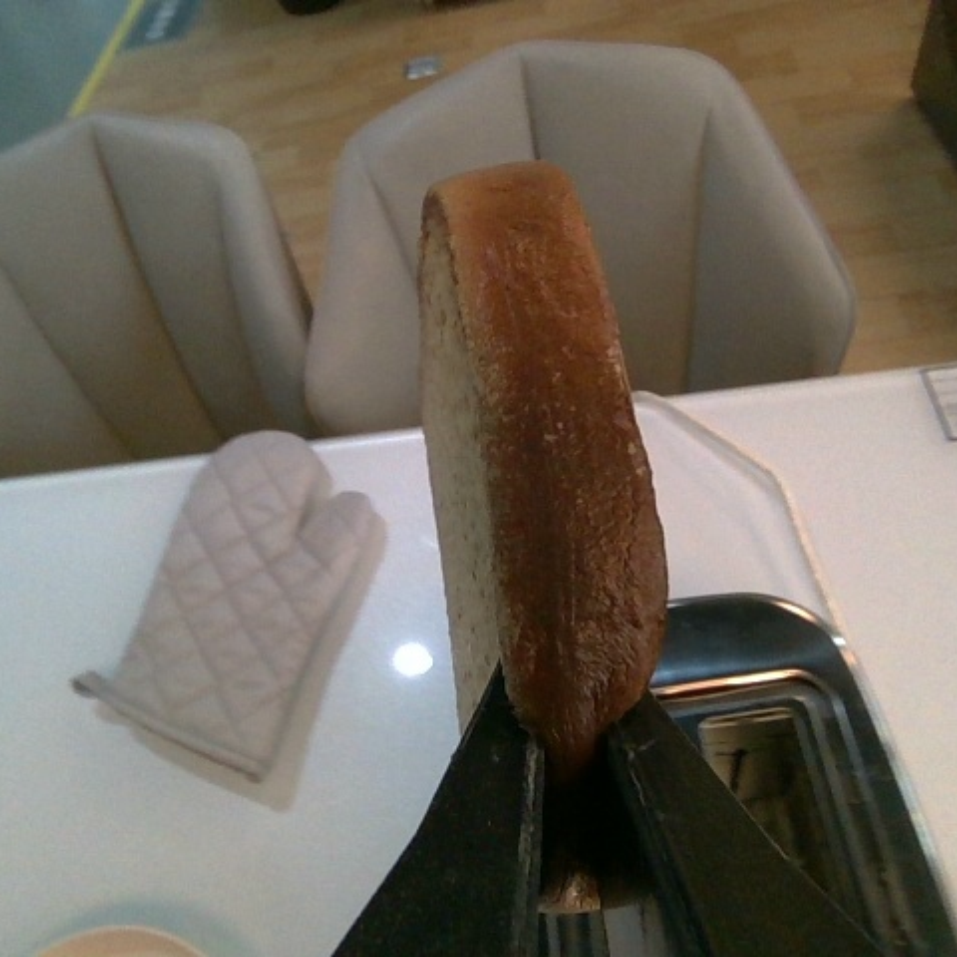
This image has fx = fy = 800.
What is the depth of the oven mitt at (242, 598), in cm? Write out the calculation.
Physical size ~ 24.8 cm
Edge pixels: (166, 736), (320, 457)
Apparent size = sqrt((320 - 166)**2 + (736 - 457)**2) = 319 px
Distance = focal length * physical size / apparent size = 800 * 24.8 / 319 = 62.2 cm
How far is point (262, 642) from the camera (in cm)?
56.1
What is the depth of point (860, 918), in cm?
27.9
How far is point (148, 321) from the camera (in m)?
0.88
